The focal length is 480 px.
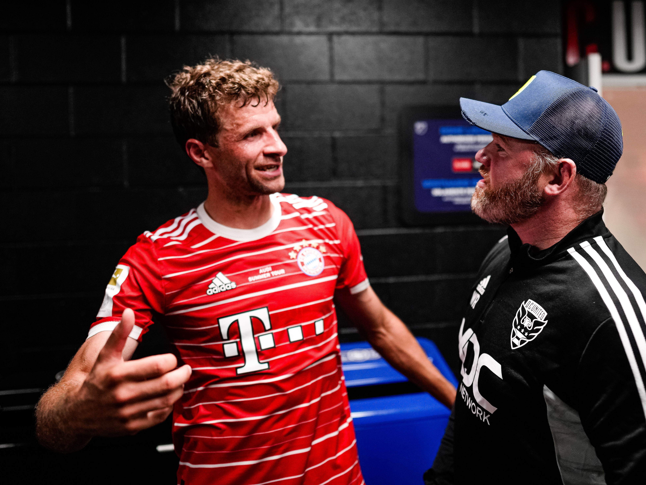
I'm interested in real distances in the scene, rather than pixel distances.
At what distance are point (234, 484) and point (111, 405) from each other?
1.83 feet

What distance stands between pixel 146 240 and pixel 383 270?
3.90ft

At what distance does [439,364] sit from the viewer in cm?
185

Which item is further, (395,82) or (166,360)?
(395,82)

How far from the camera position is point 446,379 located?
143 cm

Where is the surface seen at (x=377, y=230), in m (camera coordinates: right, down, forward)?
(0.25, -0.05, 2.14)

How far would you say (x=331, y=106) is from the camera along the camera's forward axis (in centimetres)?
209

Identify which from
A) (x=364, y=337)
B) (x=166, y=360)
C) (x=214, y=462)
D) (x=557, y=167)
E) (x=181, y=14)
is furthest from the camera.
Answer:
(x=181, y=14)

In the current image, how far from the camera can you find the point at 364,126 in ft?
6.90

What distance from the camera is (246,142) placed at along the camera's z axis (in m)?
1.23

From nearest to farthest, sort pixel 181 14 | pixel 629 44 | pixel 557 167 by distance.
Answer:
1. pixel 557 167
2. pixel 181 14
3. pixel 629 44

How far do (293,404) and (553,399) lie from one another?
0.60 metres

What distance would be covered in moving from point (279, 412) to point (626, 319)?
2.53 feet

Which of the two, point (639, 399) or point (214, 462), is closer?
point (639, 399)

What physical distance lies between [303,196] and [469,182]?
749mm

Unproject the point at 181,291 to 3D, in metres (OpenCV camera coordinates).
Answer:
(-0.33, 0.11, 1.16)

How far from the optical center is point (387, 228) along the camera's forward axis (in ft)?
7.04

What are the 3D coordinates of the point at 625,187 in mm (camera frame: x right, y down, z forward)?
(1680, -305, 2553)

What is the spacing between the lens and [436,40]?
82.7 inches

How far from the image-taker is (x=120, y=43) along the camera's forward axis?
2.01m

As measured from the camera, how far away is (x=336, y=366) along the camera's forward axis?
1.29 metres

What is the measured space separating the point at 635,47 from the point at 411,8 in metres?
1.41
